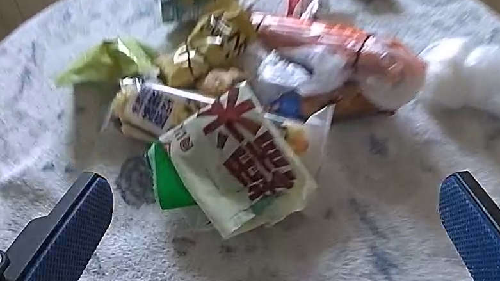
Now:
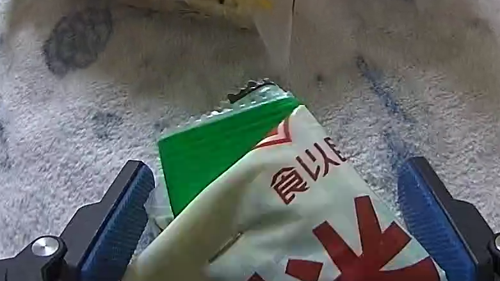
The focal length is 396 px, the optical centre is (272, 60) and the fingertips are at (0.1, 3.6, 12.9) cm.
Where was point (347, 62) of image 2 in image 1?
[343, 200]
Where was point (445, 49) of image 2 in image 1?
[407, 189]
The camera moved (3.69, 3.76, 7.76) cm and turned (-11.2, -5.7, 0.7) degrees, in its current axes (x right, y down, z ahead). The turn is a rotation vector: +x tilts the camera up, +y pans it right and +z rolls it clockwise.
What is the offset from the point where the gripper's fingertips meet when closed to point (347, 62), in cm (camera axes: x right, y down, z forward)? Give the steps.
In image 1: (343, 200)
Lens distortion: too large to triangulate
Depth by eye ~ 14.6 cm
Right of the camera = (x - centre x) * depth / focal length = (347 - 272) * 14.6 / 396 = 2.8 cm
Down from the camera = (y - centre y) * depth / focal length = (62 - 60) * 14.6 / 396 = 0.1 cm
Offset = (right, down, depth) - fingertips = (2.8, 0.1, 14.6) - (0.1, 3.6, 12.9) = (2.7, -3.5, 1.7) cm
Between the fingers? no
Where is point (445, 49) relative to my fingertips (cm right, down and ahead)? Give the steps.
In image 1: (407, 189)
Lens distortion: too large to triangulate
Depth by eye ~ 14.3 cm
Right of the camera ~ 6.7 cm
Down from the camera ~ -0.4 cm
Offset = (right, down, depth) - fingertips = (6.7, -0.4, 14.3) - (0.1, 3.6, 12.9) = (6.6, -4.0, 1.4) cm
Between the fingers? no
